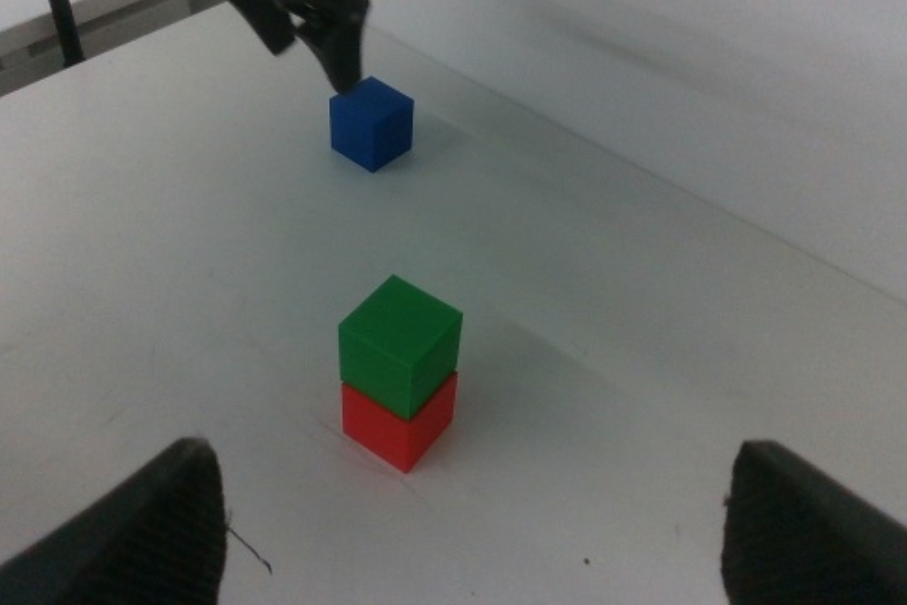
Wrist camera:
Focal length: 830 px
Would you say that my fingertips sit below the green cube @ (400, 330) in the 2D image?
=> yes
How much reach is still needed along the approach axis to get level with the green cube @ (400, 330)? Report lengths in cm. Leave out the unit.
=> 31.7
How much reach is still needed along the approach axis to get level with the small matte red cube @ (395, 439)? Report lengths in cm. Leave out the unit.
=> 32.9
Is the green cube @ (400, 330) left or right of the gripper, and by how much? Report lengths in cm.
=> 2.5 left
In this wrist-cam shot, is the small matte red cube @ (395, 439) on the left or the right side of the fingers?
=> left
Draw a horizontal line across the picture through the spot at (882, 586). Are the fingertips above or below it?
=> above
